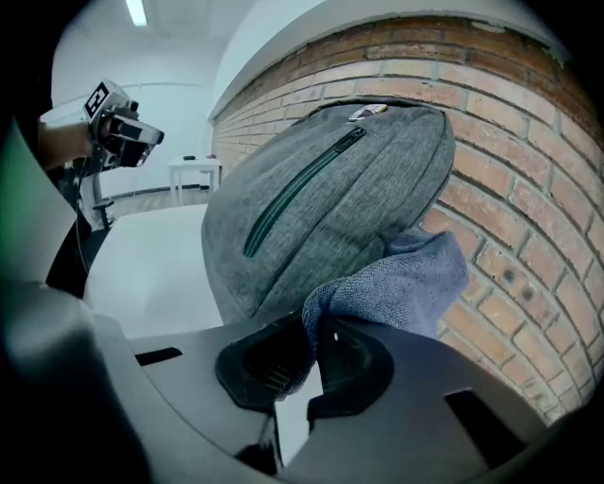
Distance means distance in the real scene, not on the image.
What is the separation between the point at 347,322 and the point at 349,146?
14.1 cm

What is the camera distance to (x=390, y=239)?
0.352ft

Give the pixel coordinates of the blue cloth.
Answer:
(401,278)

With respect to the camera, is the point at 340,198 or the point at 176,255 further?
the point at 176,255

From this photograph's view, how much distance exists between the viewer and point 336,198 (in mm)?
101

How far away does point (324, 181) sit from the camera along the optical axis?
104mm

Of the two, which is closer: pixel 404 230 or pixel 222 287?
pixel 404 230

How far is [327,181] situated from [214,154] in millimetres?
2646

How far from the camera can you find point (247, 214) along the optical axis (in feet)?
0.384

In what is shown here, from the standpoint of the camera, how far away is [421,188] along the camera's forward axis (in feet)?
0.332

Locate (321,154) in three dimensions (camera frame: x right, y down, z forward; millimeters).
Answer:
(12, -77, 117)

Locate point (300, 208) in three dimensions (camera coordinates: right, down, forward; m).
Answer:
(-0.005, -0.024, 0.104)

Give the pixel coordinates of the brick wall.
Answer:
[513,237]

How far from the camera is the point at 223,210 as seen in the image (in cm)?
14.5

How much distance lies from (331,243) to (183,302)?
252 millimetres

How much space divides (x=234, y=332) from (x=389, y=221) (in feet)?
0.416

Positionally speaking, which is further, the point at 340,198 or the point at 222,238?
the point at 222,238

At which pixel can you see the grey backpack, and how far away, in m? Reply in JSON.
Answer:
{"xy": [321, 198], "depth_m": 0.102}

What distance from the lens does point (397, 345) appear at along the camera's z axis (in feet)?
0.173

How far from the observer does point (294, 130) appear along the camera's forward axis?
0.708 ft
